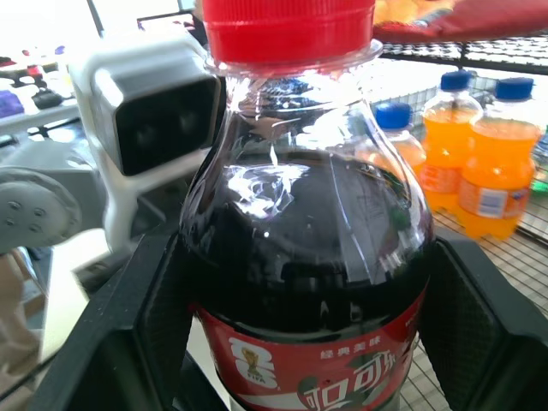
Measured from the camera, the surface at (428, 311) is 0.076 metres away.
The distance between the lens and the surface at (458, 260) is 0.070 metres.
Seen from the camera, the surface at (159, 390) lies at a depth of 0.063 metres.
